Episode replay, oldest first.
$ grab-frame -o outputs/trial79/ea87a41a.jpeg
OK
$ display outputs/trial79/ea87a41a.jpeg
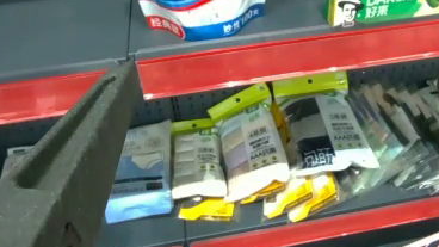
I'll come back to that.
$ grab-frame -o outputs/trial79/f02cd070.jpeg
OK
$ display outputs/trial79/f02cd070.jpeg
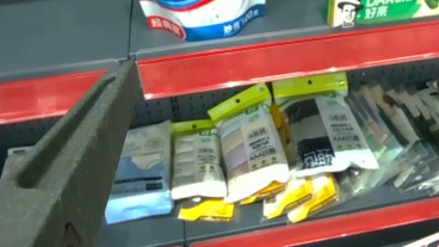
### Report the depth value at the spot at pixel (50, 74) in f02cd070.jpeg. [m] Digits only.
0.400

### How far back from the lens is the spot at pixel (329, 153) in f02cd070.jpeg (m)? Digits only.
0.834

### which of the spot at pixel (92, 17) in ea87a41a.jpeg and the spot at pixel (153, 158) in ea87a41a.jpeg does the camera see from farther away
spot at pixel (153, 158) in ea87a41a.jpeg

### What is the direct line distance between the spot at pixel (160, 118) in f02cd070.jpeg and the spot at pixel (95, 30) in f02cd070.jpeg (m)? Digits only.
0.432

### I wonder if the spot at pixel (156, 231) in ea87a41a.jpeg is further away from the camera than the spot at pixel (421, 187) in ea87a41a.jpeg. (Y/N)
N.

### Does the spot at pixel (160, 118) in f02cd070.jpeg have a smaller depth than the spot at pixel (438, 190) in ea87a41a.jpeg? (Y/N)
Y.

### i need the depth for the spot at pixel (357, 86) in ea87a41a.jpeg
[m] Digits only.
0.966

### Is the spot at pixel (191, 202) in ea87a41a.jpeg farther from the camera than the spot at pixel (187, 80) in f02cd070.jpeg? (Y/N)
Y.

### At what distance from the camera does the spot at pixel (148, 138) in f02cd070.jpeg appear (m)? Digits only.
0.801

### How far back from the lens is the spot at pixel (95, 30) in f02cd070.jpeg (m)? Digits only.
0.431

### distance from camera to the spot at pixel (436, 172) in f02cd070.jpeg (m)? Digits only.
1.037

